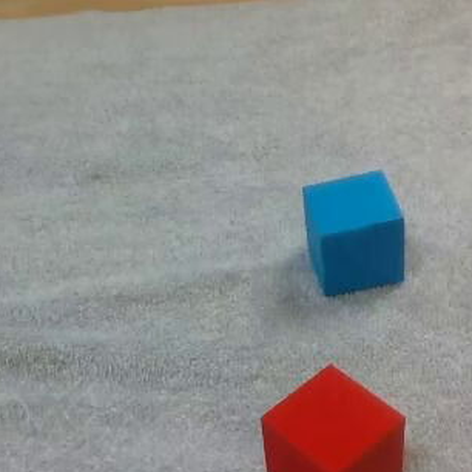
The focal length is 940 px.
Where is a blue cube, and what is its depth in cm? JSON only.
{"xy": [355, 227], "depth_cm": 43.2}
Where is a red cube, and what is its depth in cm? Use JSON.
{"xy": [332, 435], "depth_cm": 35.6}
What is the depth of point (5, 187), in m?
0.553
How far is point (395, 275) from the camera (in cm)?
45.4
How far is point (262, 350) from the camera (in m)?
0.438
